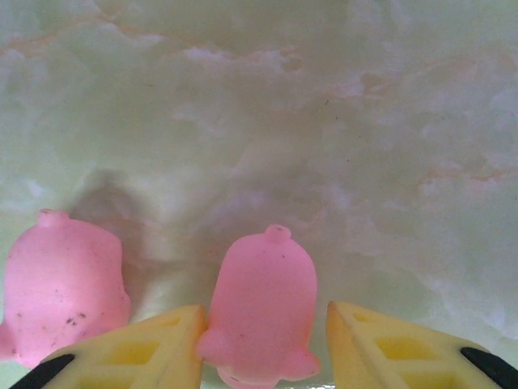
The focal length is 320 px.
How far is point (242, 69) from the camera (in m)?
0.111
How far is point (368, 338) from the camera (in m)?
0.068
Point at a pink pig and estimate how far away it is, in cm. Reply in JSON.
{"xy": [256, 338], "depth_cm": 7.9}
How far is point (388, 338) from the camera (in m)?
0.070
